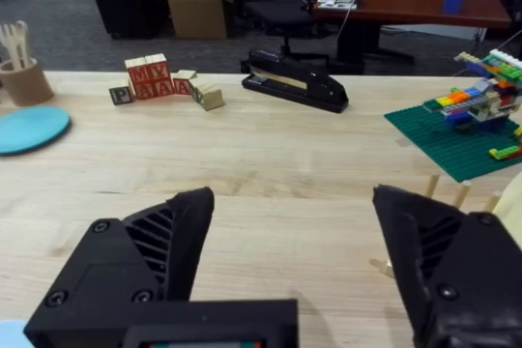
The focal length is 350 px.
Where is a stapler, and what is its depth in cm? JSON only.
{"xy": [283, 77], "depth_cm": 55.8}
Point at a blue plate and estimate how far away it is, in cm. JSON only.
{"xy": [21, 130], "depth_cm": 50.7}
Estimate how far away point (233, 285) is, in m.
0.318
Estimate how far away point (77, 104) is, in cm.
56.9
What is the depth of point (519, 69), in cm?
41.9
